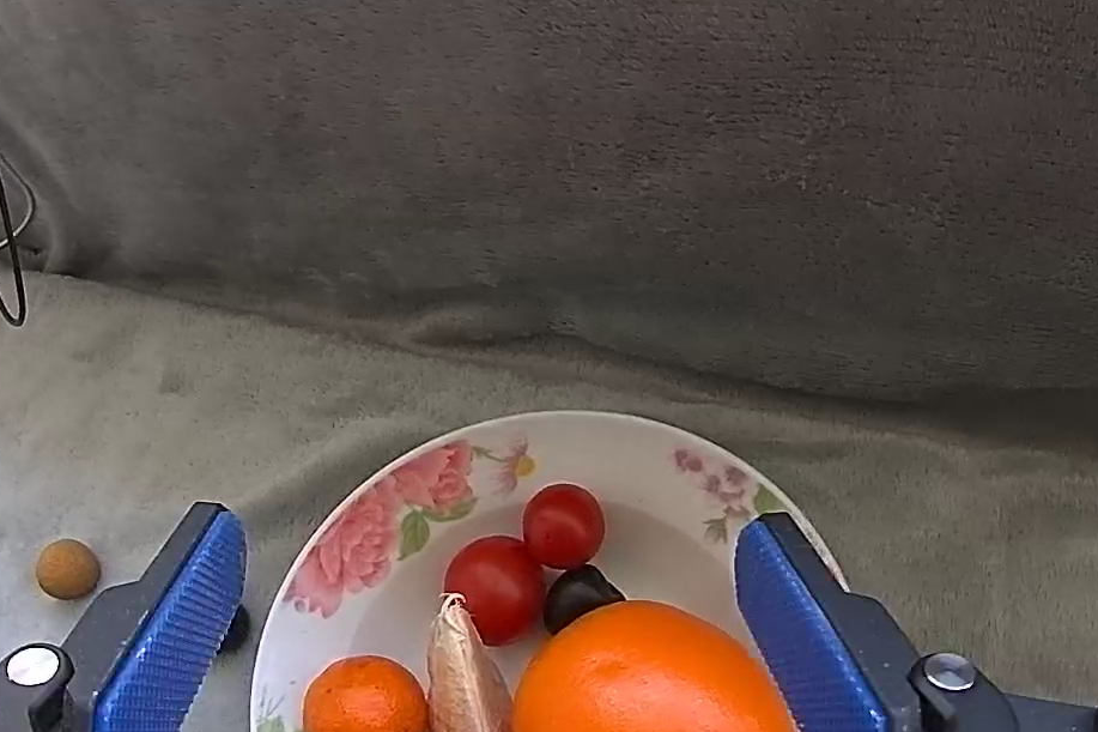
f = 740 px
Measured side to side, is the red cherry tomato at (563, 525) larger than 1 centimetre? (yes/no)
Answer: yes
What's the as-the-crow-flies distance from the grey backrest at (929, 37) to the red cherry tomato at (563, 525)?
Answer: 15.7 centimetres
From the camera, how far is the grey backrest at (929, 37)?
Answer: 12.1 centimetres
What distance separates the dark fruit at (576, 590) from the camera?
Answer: 20.2 centimetres
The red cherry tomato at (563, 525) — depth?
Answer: 20.4 centimetres
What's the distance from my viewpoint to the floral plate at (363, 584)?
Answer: 22.5 centimetres
